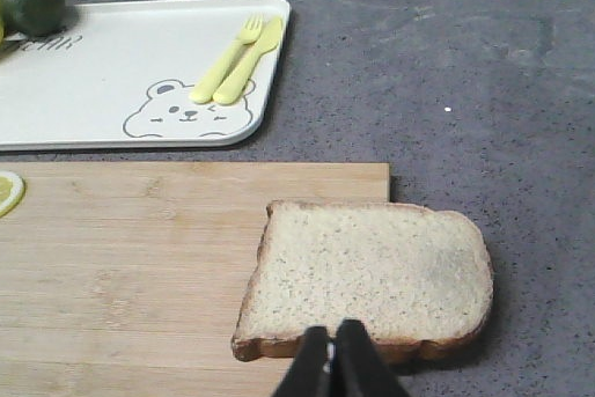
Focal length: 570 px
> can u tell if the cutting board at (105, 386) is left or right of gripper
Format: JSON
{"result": "left"}
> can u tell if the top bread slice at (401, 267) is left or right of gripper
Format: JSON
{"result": "right"}
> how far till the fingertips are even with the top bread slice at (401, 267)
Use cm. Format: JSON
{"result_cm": 19.8}
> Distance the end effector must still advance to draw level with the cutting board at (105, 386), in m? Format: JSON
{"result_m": 0.157}
